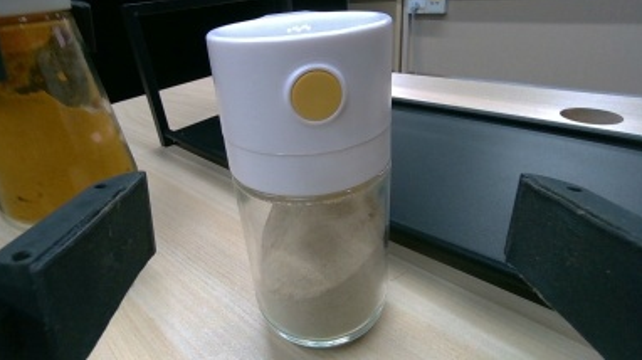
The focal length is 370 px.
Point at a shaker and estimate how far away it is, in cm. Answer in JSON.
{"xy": [299, 63], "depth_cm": 10.7}
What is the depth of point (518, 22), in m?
1.324
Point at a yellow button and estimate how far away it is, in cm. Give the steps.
Pixel: (316, 95)
Edges: (291, 95), (342, 95)
Size in pixels = 342 - 291 = 51 px
Real size ≈ 1.6 cm
Depth = focal length * real size / size in pixels = 370 * 1.6 / 51 = 11.6 cm
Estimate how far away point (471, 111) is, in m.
0.391
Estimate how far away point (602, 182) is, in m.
0.263
